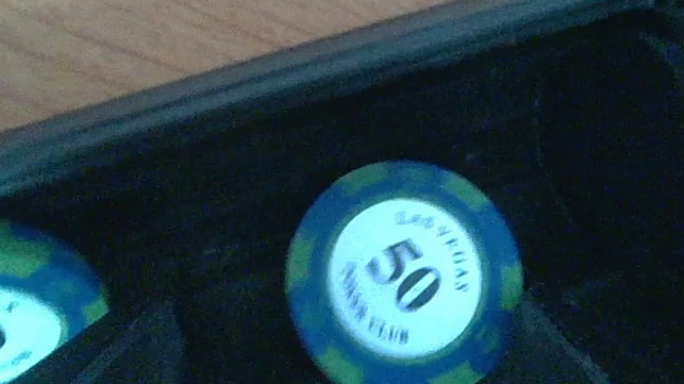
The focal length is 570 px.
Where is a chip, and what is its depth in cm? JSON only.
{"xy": [405, 271], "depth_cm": 9.6}
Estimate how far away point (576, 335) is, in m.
0.071
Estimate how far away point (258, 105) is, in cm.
7.2
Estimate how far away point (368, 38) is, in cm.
7.8
